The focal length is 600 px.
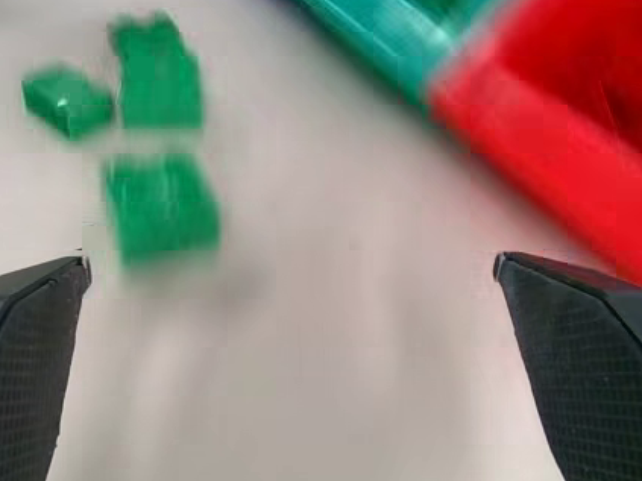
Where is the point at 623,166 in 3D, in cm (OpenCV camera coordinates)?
(8.9, -2.2, 18.5)

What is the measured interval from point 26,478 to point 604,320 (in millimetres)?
74

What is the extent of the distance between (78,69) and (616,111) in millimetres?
225

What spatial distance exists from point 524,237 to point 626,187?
46 millimetres

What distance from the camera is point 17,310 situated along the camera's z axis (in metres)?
0.071

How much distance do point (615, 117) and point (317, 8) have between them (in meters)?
0.131

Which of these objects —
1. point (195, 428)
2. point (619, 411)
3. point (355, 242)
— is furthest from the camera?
point (355, 242)

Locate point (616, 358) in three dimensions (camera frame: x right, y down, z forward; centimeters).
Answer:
(3.5, 1.4, 7.3)

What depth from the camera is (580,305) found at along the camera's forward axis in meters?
0.081

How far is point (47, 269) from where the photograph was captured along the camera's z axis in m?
0.087

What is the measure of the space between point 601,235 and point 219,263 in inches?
4.70

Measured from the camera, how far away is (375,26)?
246 mm

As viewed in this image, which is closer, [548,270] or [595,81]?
[548,270]

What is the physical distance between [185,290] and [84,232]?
4.2 cm

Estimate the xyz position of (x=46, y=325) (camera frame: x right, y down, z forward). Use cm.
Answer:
(-3.8, 1.2, 8.0)

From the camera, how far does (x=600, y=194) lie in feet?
0.615

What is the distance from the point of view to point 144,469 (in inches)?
5.80

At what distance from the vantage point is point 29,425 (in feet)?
0.242

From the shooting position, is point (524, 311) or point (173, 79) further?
point (173, 79)

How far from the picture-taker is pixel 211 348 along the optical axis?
0.581 feet

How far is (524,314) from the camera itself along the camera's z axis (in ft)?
0.321

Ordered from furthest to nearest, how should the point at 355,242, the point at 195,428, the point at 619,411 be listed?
the point at 355,242 → the point at 195,428 → the point at 619,411

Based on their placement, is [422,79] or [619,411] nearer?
[619,411]
